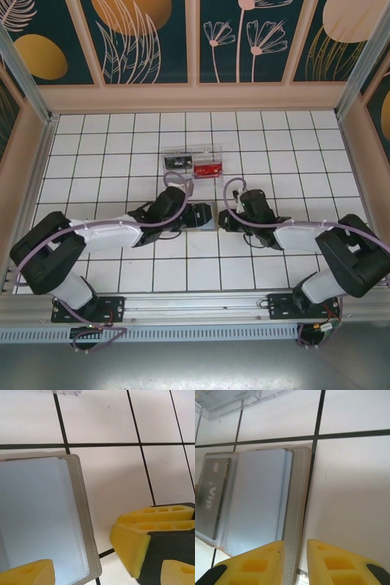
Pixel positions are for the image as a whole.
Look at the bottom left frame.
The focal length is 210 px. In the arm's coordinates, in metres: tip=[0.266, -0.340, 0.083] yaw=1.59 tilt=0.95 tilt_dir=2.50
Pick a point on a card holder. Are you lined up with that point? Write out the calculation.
Card holder: pixel (32, 519)
Going straight down, the gripper lands at: (45, 560)
Gap right in the picture ≈ -0.010 m
Gap up in the picture ≈ 0.027 m
Picture right, in the arm's axes = (cos(yaw), sin(yaw)) = (cos(1.59), sin(1.59)) = (-0.019, 1.000)
Picture up, in the arm's axes = (-sin(yaw), cos(yaw)) = (-1.000, -0.019)
Move = gap right × picture right + gap up × picture up = -0.010 × (-0.019, 1.000) + 0.027 × (-1.000, -0.019) = (-0.027, -0.011) m
New position = tip + move = (0.266, -0.340) + (-0.027, -0.011) = (0.239, -0.351) m
Distance to move = √((-0.027)² + (-0.011)²) = 0.029 m
Lined up (within 0.02 m)? 0.029 ≥ 0.02, so no
